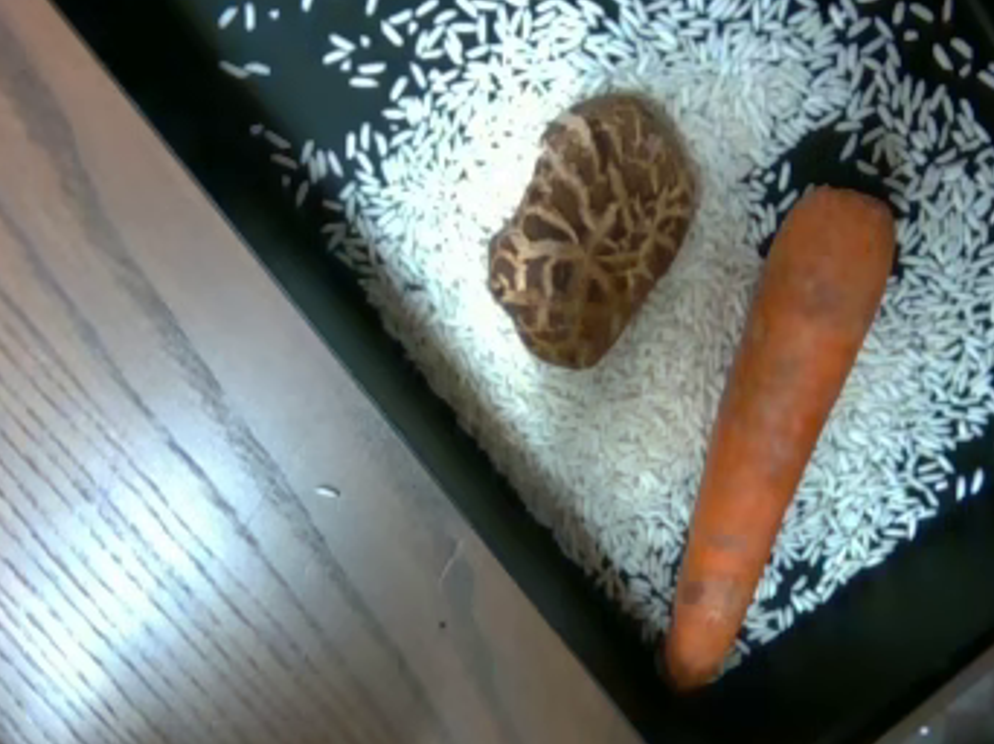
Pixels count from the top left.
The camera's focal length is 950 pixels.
wondering how long the carrot at <829, 254> is
(in cm)
=> roughly 13.1 centimeters
Figure out whether the carrot at <829, 254> or the black tray at <829, 684> is nearer the camera.
=> the carrot
Let's figure out how wide the carrot at <829, 254> is. (in cm)
=> roughly 2.4 centimeters
how far apart the carrot at <829, 254> and the black tray at <829, 684>
(in cm)
=> roughly 11.1 centimeters
